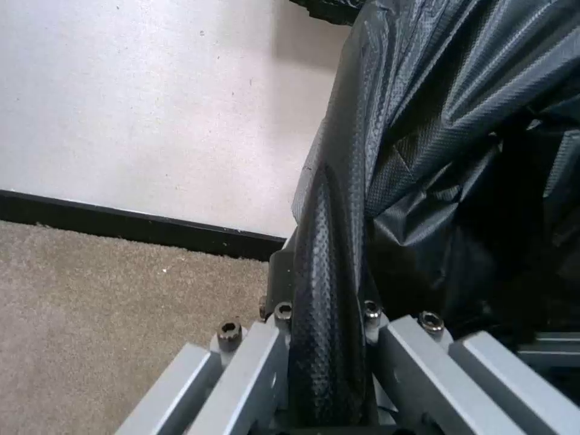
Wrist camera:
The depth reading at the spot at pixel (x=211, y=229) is 60 cm.
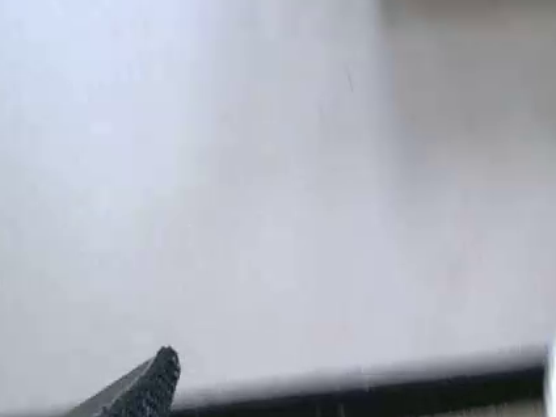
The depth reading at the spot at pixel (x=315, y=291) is 63 cm.
